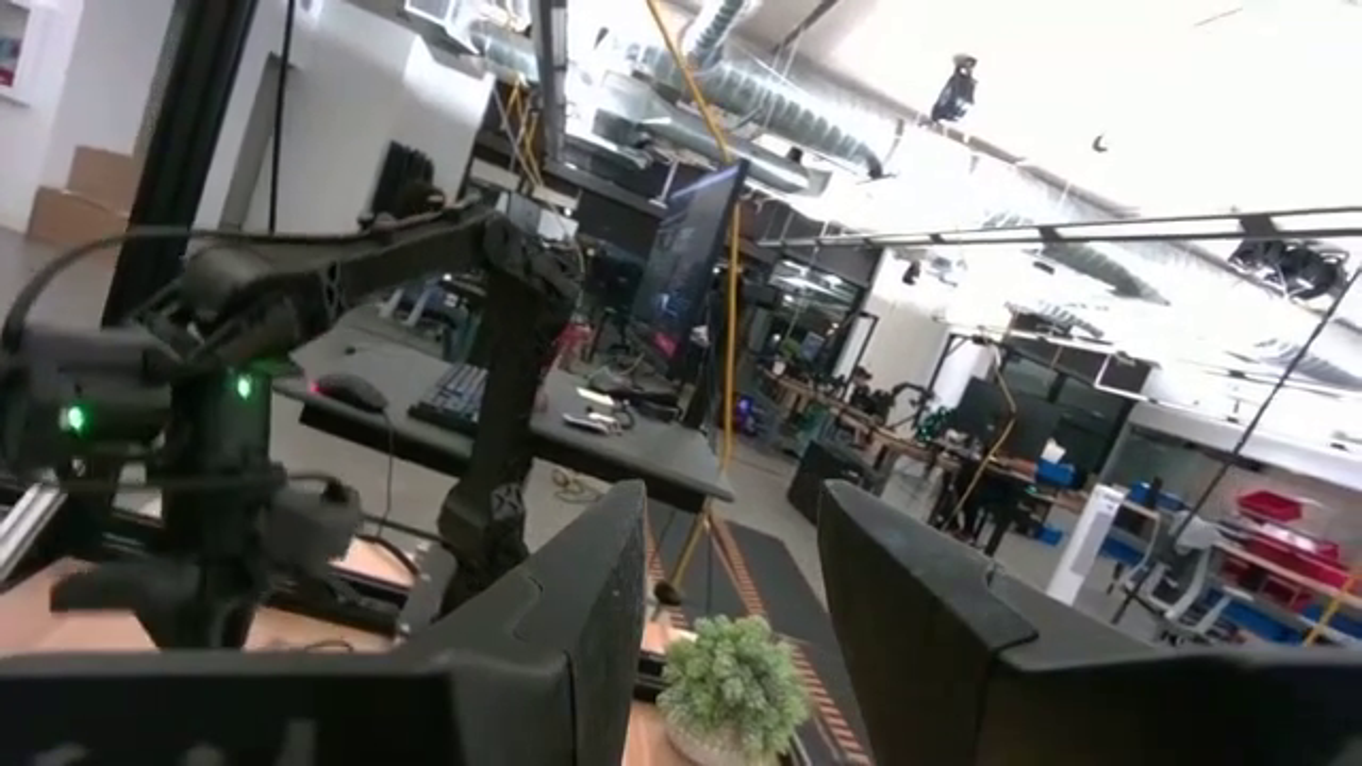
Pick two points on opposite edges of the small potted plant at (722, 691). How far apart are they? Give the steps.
Real size ≈ 13.2 cm
Opposite edges: (665, 691), (803, 691)
Size in the image = 803 − 665 = 138 px
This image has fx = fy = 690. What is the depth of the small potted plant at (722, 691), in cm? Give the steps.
Depth = focal length × real size / size in the image = 690 × 13.2 / 138 = 66.0 cm
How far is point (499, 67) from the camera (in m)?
5.274
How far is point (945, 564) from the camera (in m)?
0.074
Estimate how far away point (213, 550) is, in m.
0.393
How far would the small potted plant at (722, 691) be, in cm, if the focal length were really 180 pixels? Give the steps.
Depth = focal length × real size / size in the image = 180 × 13.2 / 138 = 17.2 cm
